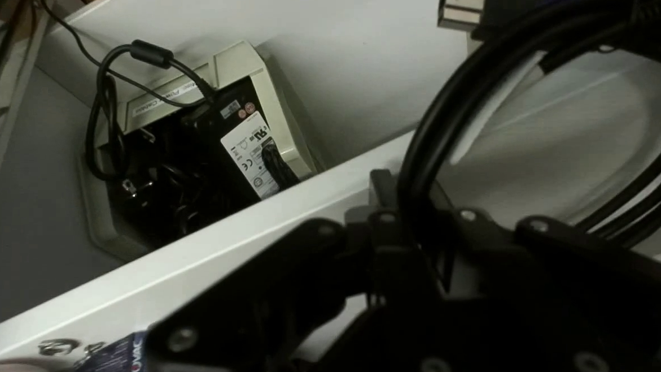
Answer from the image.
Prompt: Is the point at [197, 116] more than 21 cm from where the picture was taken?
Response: Yes

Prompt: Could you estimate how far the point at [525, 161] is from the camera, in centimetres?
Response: 19.1 cm

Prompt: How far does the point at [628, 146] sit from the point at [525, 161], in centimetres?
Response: 5.1 cm

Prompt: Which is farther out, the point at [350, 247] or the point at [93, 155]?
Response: The point at [93, 155]

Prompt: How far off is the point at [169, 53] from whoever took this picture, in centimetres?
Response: 38.1 cm

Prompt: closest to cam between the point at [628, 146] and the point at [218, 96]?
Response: The point at [628, 146]

